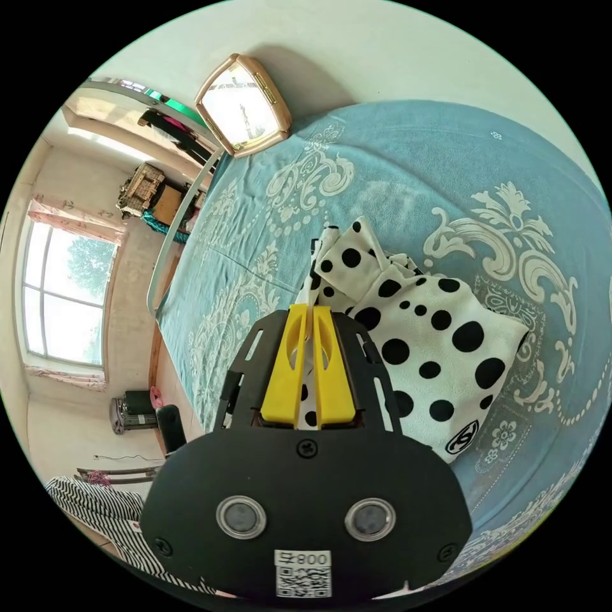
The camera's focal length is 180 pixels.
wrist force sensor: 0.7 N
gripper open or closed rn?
Closed or nearly closed
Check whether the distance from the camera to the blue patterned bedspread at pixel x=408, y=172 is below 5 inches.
No
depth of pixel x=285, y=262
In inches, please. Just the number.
14.5
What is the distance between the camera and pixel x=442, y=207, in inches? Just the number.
8.1
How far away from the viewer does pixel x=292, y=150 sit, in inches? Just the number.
17.4
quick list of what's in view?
A bed with a blue patterned cover, a folded polka-dot cloth, a framed mirror, a window, some striped fabric and a gripper with yellow fingers.
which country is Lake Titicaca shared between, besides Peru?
Lake Titicaca is shared between Peru and Bolivia.
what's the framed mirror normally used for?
Looking at your reflection
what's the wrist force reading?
0.7 N
